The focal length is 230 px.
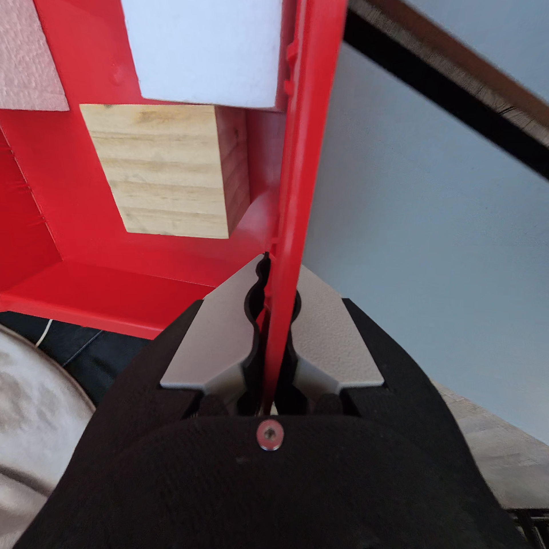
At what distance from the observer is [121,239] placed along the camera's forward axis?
0.176 m

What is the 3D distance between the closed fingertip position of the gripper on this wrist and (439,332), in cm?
15.5

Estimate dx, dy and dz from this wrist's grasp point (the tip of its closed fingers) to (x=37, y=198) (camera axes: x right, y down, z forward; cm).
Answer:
(-16.8, -4.1, 1.2)

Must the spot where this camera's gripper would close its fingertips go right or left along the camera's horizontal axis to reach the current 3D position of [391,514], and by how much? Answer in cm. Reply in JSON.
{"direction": "right", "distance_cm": 2.2}

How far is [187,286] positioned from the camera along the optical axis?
0.182 metres

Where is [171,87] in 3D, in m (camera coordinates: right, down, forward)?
(-0.035, -0.064, 0.079)

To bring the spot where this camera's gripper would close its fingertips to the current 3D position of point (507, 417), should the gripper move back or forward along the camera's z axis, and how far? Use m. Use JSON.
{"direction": "forward", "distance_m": 0.073}

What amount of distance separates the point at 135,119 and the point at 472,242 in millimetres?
187

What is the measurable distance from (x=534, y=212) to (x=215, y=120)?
0.169 m

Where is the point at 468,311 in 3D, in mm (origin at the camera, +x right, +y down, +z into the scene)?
(144, 27, 171)

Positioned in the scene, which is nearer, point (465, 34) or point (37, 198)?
point (465, 34)

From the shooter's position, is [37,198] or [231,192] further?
[37,198]

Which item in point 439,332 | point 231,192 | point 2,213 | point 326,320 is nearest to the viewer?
point 326,320

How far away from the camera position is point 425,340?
0.198 metres

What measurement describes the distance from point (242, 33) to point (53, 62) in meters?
0.124

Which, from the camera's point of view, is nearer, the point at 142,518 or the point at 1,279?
the point at 142,518

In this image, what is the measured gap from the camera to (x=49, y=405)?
0.262 m

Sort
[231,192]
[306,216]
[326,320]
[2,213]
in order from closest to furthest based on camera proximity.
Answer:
1. [306,216]
2. [326,320]
3. [231,192]
4. [2,213]

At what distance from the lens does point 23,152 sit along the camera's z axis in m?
0.148

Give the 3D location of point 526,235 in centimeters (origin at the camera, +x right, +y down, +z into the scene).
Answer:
(14.5, -2.3, 13.2)

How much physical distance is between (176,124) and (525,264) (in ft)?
0.673

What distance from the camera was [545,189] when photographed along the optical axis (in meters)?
0.118

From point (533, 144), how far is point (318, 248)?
0.121 metres

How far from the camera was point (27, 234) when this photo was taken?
0.164 meters

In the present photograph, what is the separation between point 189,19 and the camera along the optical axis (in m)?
0.068

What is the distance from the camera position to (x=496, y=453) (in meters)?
1.593

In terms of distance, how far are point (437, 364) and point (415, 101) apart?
21.1 cm
